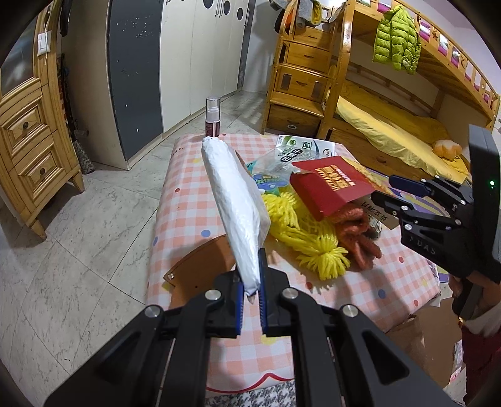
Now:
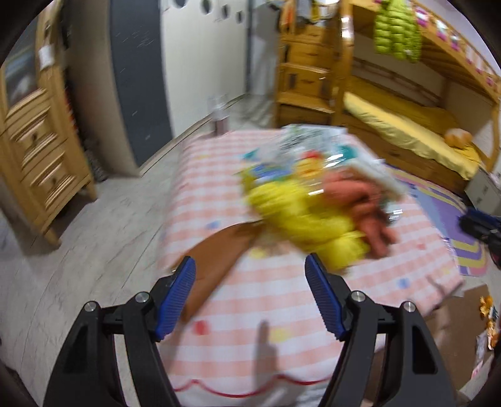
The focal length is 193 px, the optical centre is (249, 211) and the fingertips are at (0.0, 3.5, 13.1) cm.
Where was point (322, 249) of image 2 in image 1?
[312, 260]
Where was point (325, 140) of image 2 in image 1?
[319, 153]
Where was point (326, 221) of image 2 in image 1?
[316, 234]
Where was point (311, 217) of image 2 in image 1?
[303, 230]
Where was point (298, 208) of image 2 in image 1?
[291, 221]
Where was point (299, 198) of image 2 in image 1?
[292, 211]
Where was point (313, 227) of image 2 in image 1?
[305, 240]
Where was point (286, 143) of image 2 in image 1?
[282, 156]
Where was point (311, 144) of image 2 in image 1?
[305, 157]
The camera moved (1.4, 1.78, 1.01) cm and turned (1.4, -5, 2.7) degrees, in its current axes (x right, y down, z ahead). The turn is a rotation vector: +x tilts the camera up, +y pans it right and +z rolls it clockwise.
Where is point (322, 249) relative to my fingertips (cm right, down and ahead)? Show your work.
Match in image 1: (312, 260)
Lens distortion: too large to triangulate
Estimated depth ~ 18.5 cm
Right of the camera ~ 7.4 cm
Down from the camera ~ 3.8 cm
From the fingertips = (right, down, depth) - fingertips = (7.4, 3.8, 18.5) - (0.0, 3.5, 13.1) = (7.4, 0.3, 5.4) cm
Between the fingers? no
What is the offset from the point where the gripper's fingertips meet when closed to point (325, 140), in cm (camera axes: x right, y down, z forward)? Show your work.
Match in image 1: (319, 153)
Lens distortion: too large to triangulate
Estimated depth ~ 28.7 cm
Right of the camera ~ 12.6 cm
Down from the camera ~ -11.9 cm
From the fingertips = (right, down, depth) - fingertips = (12.6, -11.9, 28.7) - (0.0, 3.5, 13.1) = (12.6, -15.4, 15.6) cm
Between the fingers? no
